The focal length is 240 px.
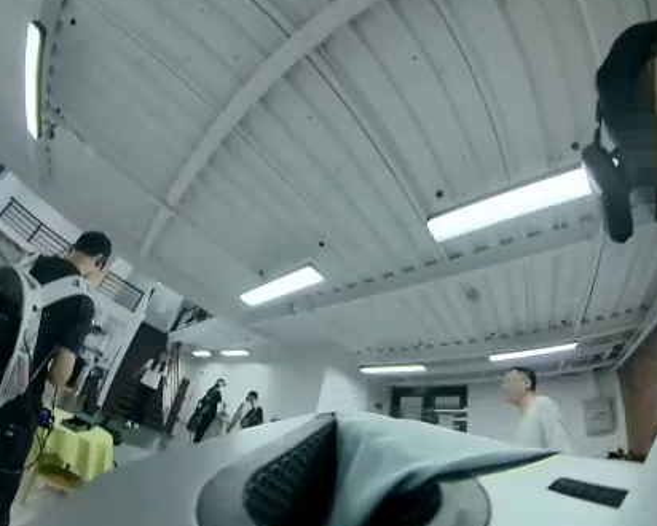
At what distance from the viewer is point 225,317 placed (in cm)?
386.8

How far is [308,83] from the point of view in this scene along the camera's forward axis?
132.7 cm

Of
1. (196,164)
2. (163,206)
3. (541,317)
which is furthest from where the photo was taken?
(541,317)

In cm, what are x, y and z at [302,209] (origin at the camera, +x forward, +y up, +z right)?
(211.5, 47.2, -23.2)

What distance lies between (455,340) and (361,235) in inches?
100.08

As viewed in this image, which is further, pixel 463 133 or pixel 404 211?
pixel 404 211

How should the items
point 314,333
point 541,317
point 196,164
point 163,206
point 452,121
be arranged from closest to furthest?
point 452,121 < point 196,164 < point 163,206 < point 541,317 < point 314,333

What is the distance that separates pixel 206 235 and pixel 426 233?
229.7 centimetres

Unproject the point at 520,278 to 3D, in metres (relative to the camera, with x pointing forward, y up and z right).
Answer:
(2.129, -0.109, 2.031)

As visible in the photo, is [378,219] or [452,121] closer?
[452,121]

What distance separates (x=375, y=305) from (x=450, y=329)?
1.235 metres

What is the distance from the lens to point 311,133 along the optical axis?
157.7cm

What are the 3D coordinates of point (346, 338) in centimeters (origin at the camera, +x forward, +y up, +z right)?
(406.6, -133.0, 31.8)

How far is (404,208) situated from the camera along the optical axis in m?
1.884

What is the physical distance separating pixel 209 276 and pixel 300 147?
2497mm

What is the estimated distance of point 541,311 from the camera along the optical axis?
242.2 cm

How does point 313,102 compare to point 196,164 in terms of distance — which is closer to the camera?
point 313,102

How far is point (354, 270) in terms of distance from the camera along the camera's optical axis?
260.1 centimetres

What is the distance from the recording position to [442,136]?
54.95 inches

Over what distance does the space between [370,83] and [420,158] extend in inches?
22.93

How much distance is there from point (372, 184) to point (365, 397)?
440.4cm

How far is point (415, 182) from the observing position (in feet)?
5.552

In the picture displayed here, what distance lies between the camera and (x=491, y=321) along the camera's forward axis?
9.200ft
